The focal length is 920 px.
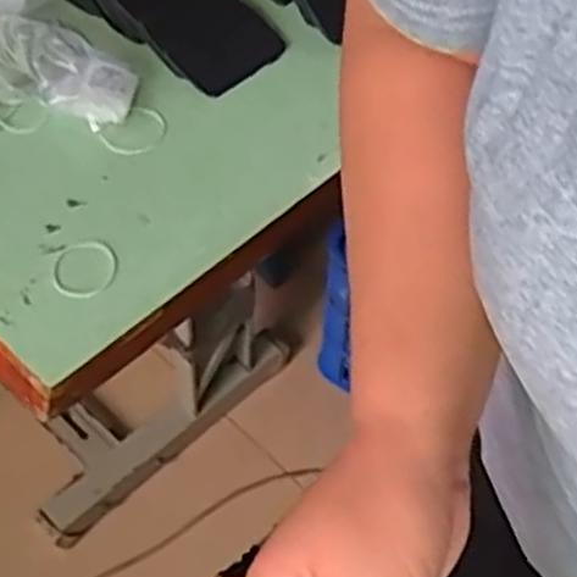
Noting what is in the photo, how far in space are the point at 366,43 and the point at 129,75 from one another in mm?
342

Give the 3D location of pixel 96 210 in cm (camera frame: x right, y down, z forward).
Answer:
(-13.1, -5.3, 62.5)

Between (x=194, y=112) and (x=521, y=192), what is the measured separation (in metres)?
0.453

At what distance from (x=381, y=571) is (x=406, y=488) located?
0.098 ft

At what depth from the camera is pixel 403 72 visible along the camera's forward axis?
0.384 meters

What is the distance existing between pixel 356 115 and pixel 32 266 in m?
0.287

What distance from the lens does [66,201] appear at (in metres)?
0.630

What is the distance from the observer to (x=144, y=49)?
0.720m

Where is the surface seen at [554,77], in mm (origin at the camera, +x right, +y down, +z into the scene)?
(74, -59, 257)

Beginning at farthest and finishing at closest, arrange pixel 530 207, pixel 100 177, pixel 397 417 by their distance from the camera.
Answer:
pixel 100 177, pixel 397 417, pixel 530 207

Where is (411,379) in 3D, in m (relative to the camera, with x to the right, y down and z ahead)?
(0.047, 0.035, 0.348)

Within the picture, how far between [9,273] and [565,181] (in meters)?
0.424

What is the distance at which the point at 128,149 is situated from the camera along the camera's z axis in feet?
2.184

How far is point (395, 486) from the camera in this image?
32.3cm

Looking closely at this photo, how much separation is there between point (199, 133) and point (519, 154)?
0.432 metres

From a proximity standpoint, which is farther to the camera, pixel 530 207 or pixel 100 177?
pixel 100 177

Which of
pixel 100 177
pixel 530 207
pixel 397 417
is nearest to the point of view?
pixel 530 207

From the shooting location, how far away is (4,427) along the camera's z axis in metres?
1.237

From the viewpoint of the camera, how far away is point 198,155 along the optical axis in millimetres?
667

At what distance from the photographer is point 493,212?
28.7 cm

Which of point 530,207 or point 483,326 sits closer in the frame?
point 530,207

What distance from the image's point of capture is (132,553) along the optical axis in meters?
1.215
